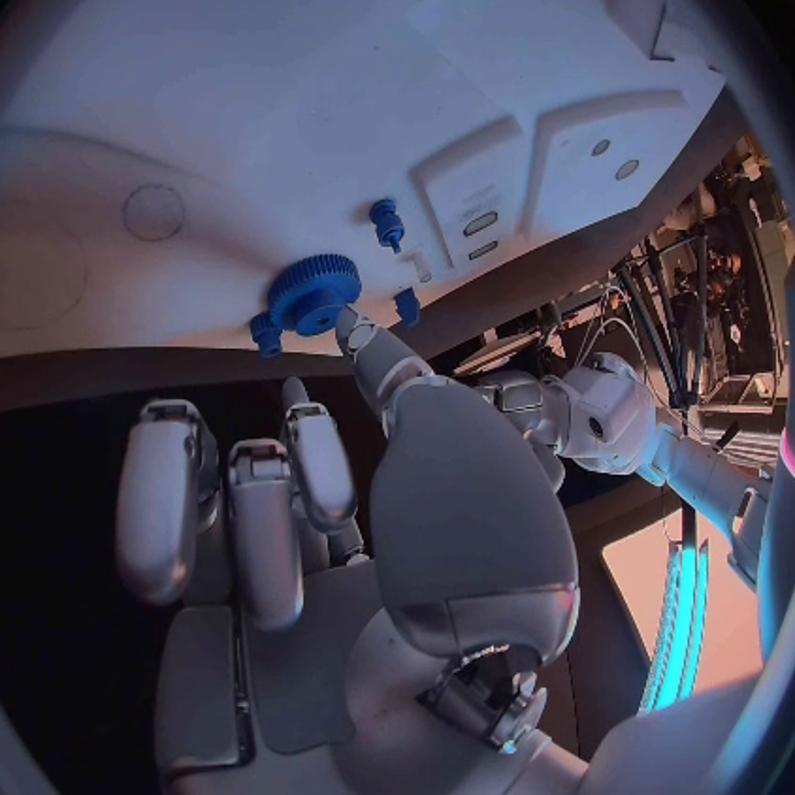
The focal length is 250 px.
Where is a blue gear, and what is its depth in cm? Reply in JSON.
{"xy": [309, 298], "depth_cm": 13.9}
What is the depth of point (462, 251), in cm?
15.9
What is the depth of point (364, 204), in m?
0.10
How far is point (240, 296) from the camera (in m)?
0.13
